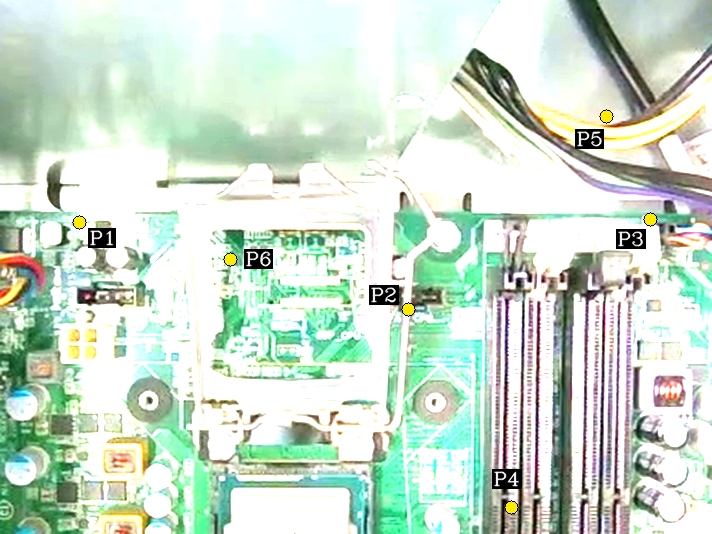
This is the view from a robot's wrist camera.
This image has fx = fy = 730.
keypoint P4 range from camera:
186 mm
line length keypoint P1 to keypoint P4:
133 mm
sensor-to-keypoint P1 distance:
185 mm
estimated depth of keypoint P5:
210 mm
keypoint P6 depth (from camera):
188 mm
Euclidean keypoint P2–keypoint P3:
71 mm
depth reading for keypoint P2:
176 mm
